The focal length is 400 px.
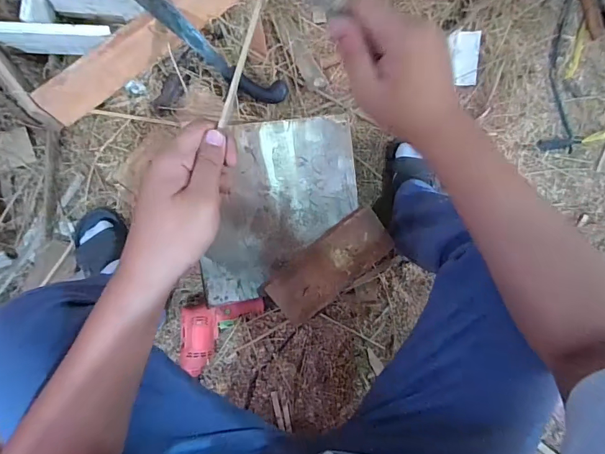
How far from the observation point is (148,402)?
0.438 m

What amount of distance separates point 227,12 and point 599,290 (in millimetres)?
930

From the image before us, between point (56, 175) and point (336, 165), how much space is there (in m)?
0.639

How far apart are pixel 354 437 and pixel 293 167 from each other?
45.2cm

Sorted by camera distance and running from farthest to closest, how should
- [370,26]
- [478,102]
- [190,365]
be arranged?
[478,102], [190,365], [370,26]

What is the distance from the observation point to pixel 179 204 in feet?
0.959

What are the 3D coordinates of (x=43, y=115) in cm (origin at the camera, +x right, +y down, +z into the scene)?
(-51.9, -22.1, 82.5)

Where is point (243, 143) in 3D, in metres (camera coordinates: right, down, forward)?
(-0.102, -0.144, 0.704)

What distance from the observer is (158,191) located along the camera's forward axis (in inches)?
11.83

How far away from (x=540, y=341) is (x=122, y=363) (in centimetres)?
36.6

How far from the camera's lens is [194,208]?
0.969ft

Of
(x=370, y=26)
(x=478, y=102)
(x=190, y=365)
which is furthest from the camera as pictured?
(x=478, y=102)

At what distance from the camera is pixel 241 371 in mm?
890

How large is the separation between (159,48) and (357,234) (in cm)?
61.2

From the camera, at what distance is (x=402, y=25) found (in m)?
0.297

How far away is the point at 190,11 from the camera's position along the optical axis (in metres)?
0.909

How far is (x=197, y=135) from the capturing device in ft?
1.049

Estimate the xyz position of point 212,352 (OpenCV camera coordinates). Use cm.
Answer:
(-20.1, 28.0, 87.9)

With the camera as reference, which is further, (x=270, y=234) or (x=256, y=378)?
(x=256, y=378)

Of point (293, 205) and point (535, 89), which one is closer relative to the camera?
point (293, 205)

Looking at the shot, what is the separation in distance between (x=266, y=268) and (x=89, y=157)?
525 mm

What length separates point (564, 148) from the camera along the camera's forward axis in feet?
3.094

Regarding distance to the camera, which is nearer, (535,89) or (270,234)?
(270,234)
